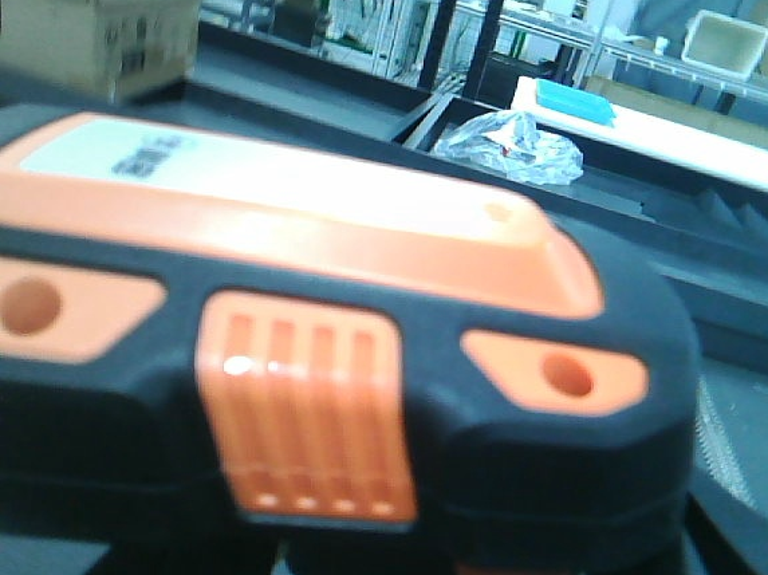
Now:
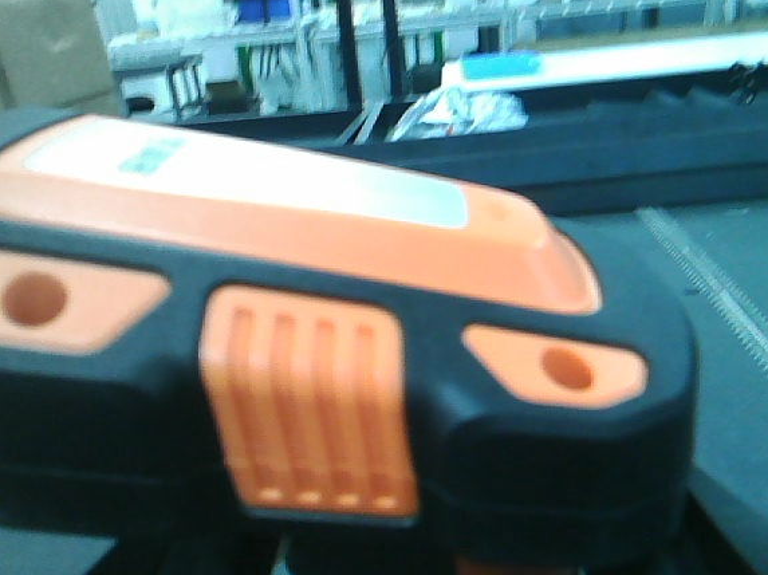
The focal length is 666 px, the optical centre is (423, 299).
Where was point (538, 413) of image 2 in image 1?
moved
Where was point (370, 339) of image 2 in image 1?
moved
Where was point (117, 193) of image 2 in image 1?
moved
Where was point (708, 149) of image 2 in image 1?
[762, 317]
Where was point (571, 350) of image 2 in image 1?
moved
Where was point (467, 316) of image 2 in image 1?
moved
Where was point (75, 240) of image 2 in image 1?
moved
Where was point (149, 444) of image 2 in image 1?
on the gripper
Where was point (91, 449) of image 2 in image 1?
on the gripper
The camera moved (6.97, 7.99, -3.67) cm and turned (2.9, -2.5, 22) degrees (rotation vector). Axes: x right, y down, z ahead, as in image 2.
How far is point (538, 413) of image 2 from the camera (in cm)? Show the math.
Same point in image 1: it moved, so can't triangulate
Estimated depth ≈ 6.7 cm
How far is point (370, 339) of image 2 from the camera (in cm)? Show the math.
Same point in image 1: it moved, so can't triangulate
Estimated depth ≈ 7.1 cm
